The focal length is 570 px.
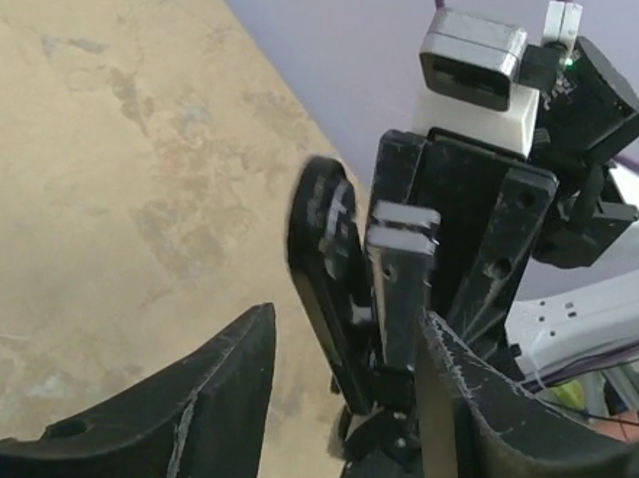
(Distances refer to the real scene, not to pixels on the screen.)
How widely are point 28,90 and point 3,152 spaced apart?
69mm

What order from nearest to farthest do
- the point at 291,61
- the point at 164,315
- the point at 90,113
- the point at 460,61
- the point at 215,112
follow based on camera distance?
the point at 460,61, the point at 164,315, the point at 90,113, the point at 215,112, the point at 291,61

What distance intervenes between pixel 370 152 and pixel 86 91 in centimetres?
43.2

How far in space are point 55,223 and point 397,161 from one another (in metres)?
0.277

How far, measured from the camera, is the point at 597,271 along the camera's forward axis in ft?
2.626

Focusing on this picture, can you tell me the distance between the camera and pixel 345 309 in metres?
0.181

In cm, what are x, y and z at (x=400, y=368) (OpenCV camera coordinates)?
(3.2, 5.1, 22.1)

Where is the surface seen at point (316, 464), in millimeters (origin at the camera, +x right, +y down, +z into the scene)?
(-2, 199, 505)

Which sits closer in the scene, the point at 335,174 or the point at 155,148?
the point at 335,174

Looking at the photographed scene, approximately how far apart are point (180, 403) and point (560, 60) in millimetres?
223

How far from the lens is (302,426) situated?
51.4cm

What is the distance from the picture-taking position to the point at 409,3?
72.0 cm

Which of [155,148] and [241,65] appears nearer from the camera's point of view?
[155,148]

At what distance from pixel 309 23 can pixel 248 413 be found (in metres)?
0.740

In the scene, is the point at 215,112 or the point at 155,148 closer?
the point at 155,148

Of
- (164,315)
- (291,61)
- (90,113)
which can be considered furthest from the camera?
(291,61)

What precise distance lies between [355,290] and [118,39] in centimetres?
48.6

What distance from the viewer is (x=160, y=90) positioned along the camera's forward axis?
0.579 meters

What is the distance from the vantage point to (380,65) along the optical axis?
772mm

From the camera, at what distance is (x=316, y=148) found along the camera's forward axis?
0.774 metres

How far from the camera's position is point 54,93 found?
47.8cm

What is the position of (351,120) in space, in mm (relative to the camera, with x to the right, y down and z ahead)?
(48, -173, 823)

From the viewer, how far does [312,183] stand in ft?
0.491
